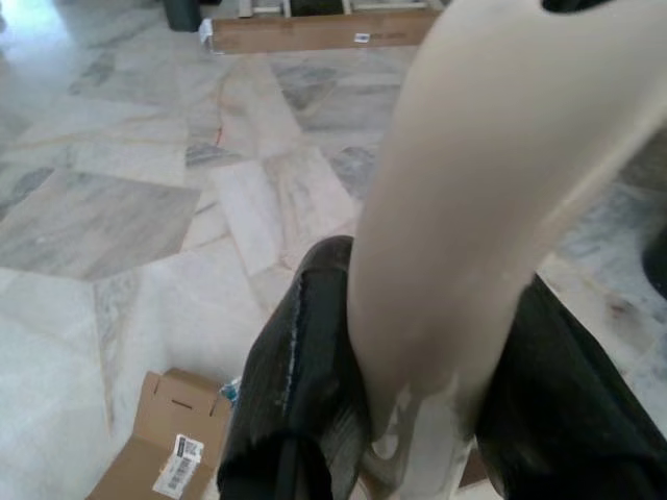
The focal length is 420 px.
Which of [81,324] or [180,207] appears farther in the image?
[180,207]

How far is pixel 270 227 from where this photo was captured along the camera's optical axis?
0.995 m

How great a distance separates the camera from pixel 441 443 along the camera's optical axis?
72mm

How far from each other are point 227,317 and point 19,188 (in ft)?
2.170

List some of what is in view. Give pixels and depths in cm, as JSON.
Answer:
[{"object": "dustpan handle", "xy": [491, 197], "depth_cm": 7.9}]

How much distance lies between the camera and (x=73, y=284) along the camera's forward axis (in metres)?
0.890

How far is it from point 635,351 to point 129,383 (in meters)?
0.980

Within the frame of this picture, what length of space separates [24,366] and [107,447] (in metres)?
0.247

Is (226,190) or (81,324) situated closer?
(81,324)

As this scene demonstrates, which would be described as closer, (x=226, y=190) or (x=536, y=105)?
(x=536, y=105)

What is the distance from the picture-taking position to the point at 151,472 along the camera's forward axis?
654mm

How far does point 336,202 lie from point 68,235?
0.626 m

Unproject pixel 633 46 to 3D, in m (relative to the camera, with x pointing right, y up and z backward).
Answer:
(0.046, 0.030, -0.064)

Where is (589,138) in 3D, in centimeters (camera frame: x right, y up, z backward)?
(4.4, 1.8, -7.2)

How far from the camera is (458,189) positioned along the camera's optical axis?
81 mm

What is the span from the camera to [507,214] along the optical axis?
0.264 ft

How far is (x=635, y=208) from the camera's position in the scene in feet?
3.511

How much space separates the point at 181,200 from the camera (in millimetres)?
1036
